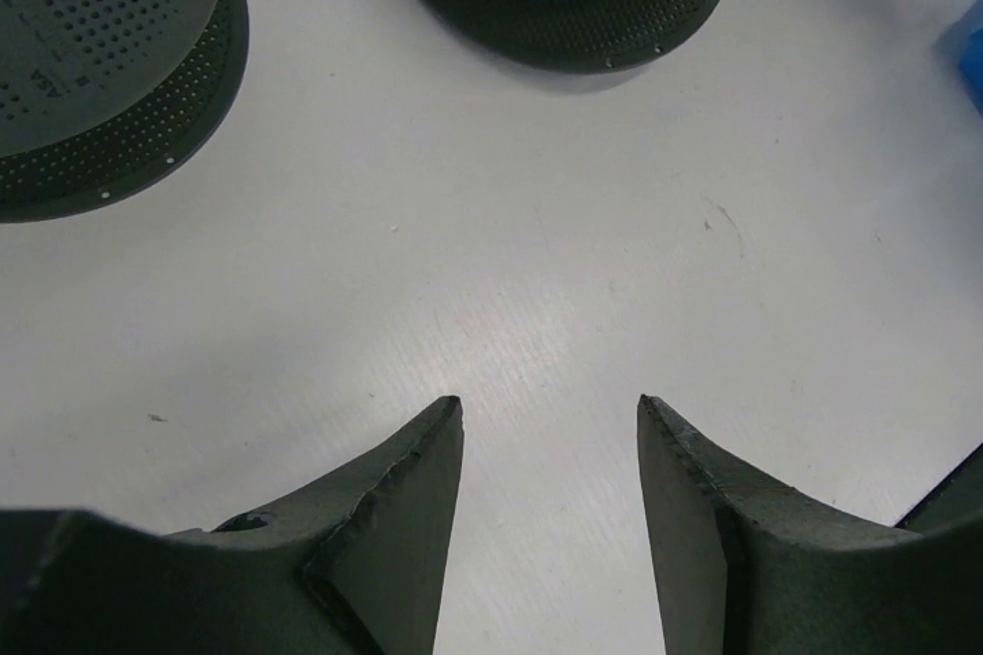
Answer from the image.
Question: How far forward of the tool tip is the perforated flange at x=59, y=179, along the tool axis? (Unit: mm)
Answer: 126 millimeters

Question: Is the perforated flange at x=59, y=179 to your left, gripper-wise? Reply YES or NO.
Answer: YES

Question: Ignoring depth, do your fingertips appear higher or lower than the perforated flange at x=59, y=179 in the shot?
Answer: lower

